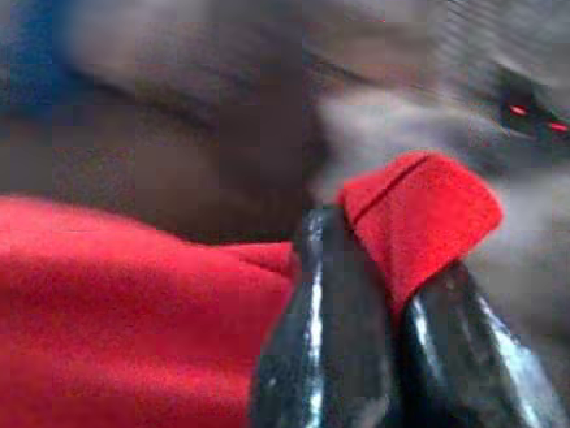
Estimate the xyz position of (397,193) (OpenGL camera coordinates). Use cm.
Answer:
(1.6, 0.3, -7.5)

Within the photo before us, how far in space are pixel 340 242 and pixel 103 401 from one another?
0.060 metres

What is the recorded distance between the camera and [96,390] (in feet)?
0.332

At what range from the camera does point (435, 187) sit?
2.92 inches

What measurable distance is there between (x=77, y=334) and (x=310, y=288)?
57 millimetres

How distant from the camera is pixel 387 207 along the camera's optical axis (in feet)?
0.244

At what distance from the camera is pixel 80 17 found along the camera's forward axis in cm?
84.7

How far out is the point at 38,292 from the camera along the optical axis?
9.8 cm

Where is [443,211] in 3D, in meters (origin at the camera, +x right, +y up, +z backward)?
(0.022, 0.000, -0.072)

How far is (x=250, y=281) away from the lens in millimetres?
97

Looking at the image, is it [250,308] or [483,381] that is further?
[250,308]

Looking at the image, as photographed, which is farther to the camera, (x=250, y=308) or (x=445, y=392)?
(x=250, y=308)

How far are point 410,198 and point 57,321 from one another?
0.228ft

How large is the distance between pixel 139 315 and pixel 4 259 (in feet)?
0.091

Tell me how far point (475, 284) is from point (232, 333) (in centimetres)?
5.0

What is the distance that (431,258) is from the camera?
0.223 feet

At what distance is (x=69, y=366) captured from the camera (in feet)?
0.333

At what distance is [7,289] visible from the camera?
0.328 ft

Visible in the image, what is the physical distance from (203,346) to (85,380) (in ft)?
0.077

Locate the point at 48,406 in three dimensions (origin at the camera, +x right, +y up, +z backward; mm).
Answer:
(-44, -36, -101)
